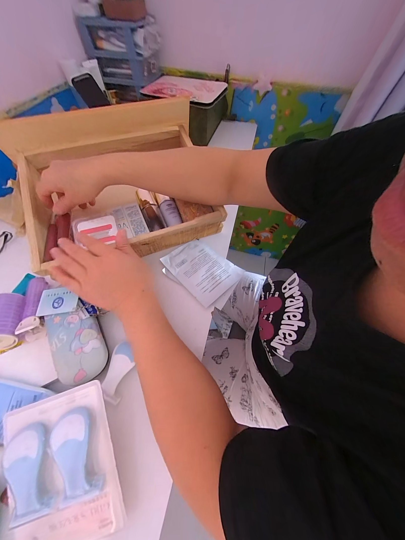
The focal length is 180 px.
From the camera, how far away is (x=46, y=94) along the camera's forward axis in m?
0.428

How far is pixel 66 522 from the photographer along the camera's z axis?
17.2 centimetres

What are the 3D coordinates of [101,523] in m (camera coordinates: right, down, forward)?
(-0.097, 0.243, 0.170)

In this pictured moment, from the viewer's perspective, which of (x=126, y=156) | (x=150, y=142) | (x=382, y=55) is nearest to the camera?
(x=126, y=156)

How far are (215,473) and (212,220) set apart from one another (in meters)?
0.320

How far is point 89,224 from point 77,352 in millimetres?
214

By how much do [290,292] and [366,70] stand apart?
2.224ft

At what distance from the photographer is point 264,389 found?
0.368 m

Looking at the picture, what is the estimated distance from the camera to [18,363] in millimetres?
245

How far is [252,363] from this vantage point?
15.71 inches

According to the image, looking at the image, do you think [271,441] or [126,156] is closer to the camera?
[271,441]

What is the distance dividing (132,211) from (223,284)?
224mm

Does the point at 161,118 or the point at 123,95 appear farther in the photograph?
the point at 123,95

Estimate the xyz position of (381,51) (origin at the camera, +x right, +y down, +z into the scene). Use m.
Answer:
(0.447, -0.545, 0.442)

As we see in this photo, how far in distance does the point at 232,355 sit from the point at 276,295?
266 mm

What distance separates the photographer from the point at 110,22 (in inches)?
17.26

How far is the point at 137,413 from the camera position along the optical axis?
0.853ft

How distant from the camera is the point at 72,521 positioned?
0.563 ft

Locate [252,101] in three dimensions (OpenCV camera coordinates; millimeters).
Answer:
(169, -568, 598)

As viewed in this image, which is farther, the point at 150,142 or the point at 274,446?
the point at 150,142

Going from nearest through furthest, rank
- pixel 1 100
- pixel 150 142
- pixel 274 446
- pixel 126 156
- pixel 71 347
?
1. pixel 274 446
2. pixel 71 347
3. pixel 126 156
4. pixel 150 142
5. pixel 1 100

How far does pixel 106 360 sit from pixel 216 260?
0.235 meters

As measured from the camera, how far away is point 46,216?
325 mm
